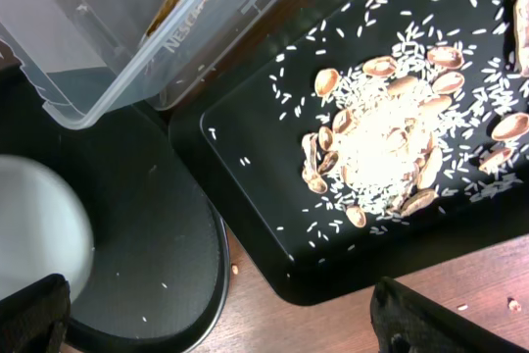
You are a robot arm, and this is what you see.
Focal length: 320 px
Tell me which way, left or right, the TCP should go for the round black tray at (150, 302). Left!
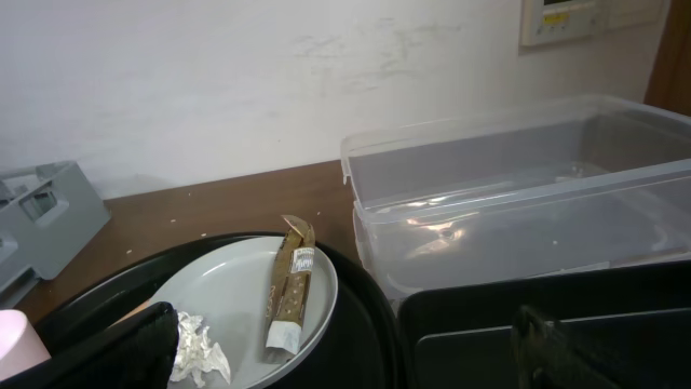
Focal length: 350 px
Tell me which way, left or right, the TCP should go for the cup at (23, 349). Left!
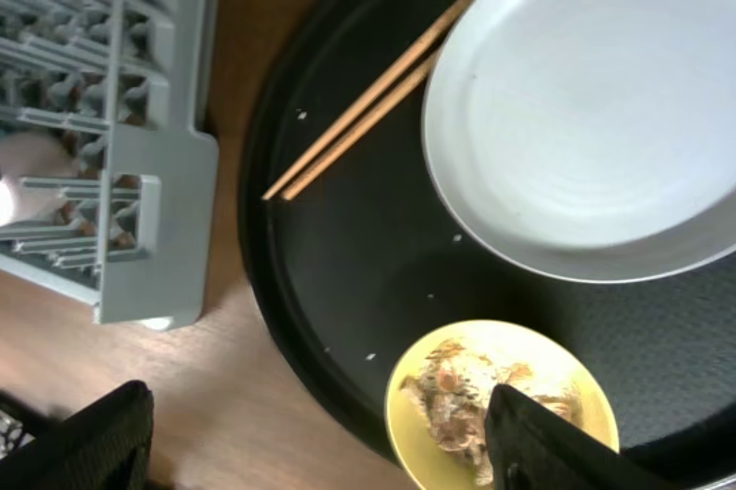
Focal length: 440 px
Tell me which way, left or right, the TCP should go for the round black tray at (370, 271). Right!
